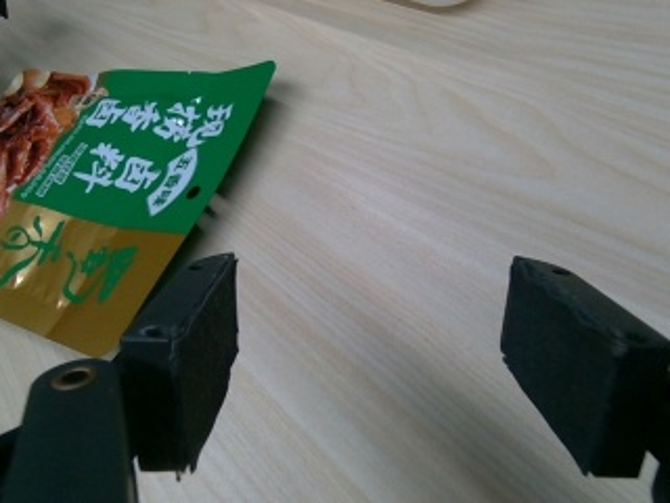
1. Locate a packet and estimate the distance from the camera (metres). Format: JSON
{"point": [80, 198], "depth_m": 0.23}
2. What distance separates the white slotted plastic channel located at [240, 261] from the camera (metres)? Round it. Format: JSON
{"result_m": null}
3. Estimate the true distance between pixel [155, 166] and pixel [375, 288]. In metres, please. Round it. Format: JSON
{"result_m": 0.14}
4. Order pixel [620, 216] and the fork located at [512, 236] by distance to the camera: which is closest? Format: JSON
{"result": null}
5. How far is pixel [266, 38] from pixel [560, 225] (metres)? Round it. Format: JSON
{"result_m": 0.20}
